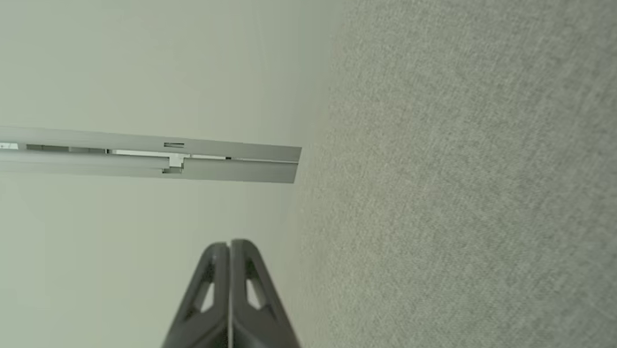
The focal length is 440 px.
Operator: Any idea how far the surface at [44, 50] is from the surface at [212, 69]?
Robot: 261 mm.
Operator: Please tell me the depth of the surface at [277, 6] as seen from the camera.
Robot: 696 mm.
Operator: how far away is the surface at [212, 69] from the camera in this shot
Robot: 710 mm.
Operator: The surface at [72, 287] vs the surface at [411, 135]: is the first one farther from the camera?
Robot: Yes.
Operator: How far do you reckon the surface at [72, 287] is from the surface at [3, 94]?
Robot: 402 mm.
Operator: Determine whether the surface at [3, 94] is positioned at a distance of less than 900 mm from the camera.
Robot: Yes.
Operator: Camera-to-surface at [44, 50] range?
Robot: 623 mm.
